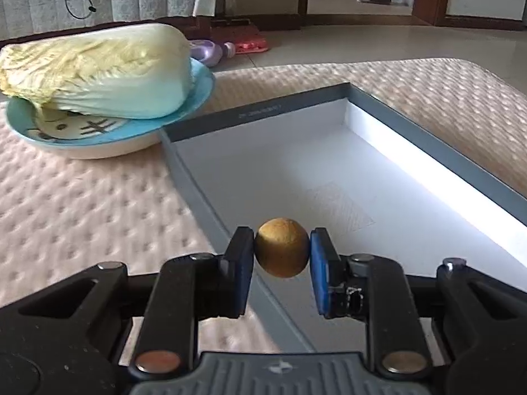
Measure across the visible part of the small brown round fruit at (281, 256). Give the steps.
Actual size: about 2.2 cm
Opposite edges: (281, 278), (283, 217)
Size in the image = sqrt((283 - 281)^2 + (278 - 217)^2) = 61 px
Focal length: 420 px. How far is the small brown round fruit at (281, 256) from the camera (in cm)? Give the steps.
Distance from the camera = focal length * actual size / size in the image = 420 * 2.2 / 61 = 15.1 cm
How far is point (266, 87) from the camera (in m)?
0.453
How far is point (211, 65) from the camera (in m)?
1.663
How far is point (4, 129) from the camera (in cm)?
35.4
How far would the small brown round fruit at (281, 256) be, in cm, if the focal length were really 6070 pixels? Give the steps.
Distance from the camera = focal length * actual size / size in the image = 6070 * 2.2 / 61 = 218.9 cm
